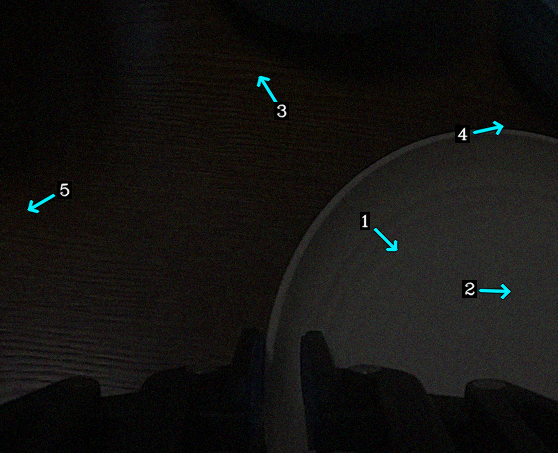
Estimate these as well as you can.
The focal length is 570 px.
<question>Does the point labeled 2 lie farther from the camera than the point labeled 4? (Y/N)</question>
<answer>N</answer>
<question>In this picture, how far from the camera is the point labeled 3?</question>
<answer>27.0 cm</answer>
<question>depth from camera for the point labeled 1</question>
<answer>18.6 cm</answer>
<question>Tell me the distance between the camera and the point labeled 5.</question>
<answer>22.7 cm</answer>
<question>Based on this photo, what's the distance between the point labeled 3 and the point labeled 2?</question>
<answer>15.5 cm</answer>
